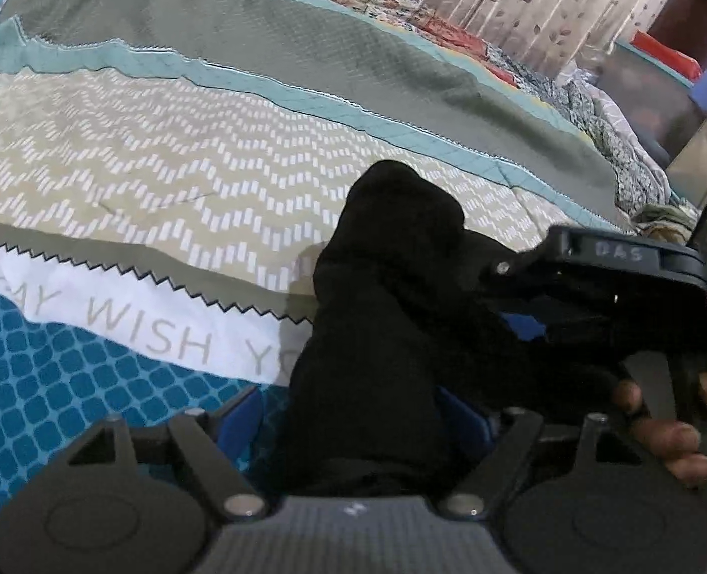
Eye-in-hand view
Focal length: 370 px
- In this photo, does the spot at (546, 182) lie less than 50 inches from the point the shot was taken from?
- yes
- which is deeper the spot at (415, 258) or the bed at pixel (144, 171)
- the bed at pixel (144, 171)
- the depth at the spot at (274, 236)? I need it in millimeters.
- 223 millimeters
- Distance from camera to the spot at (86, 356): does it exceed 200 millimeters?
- no
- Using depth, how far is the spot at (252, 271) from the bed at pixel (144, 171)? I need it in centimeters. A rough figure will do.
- 11 centimeters
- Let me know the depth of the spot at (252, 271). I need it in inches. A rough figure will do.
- 8 inches
